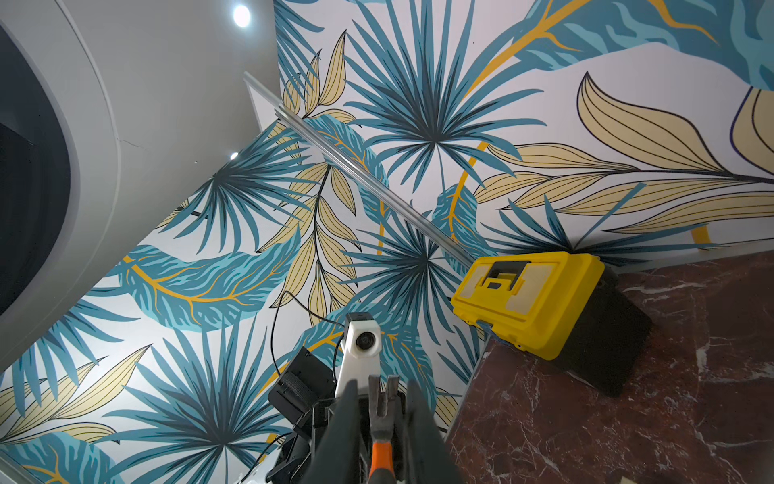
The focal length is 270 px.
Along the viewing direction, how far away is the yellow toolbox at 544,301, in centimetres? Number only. 42.2
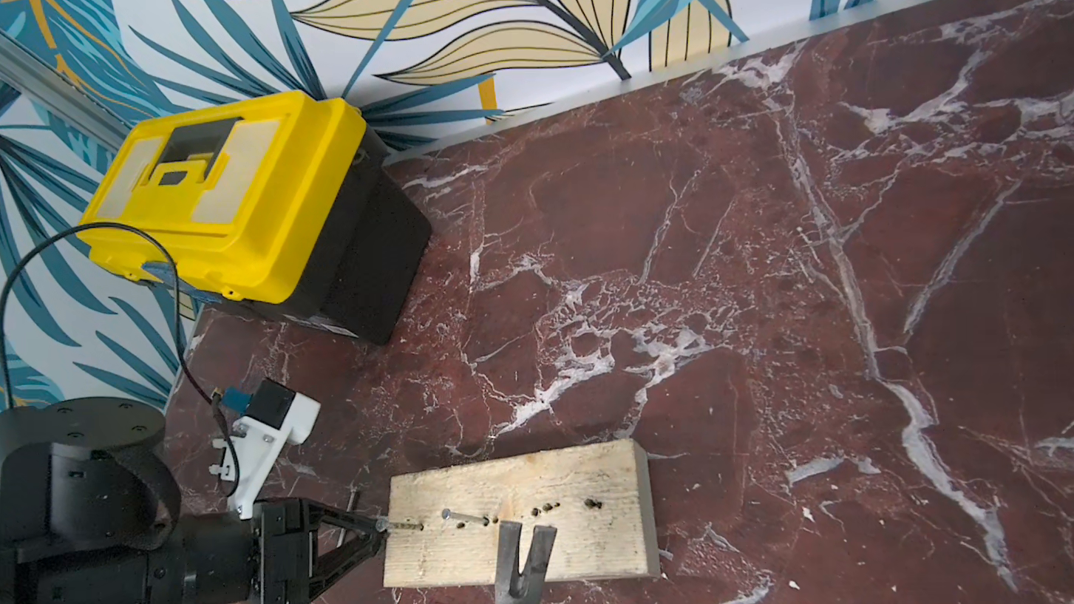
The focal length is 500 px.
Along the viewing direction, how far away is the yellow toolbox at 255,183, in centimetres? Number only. 38.9
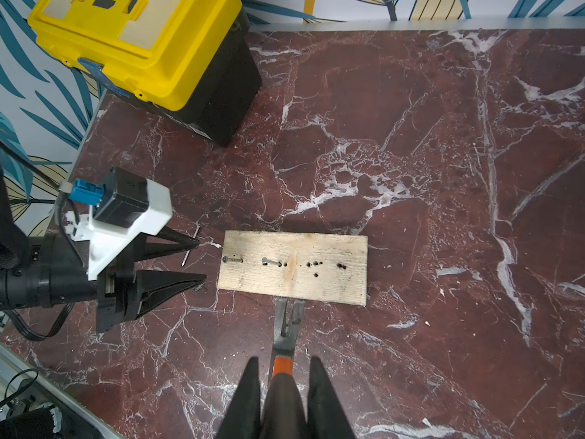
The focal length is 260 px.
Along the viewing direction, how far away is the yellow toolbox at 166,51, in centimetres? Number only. 30.0
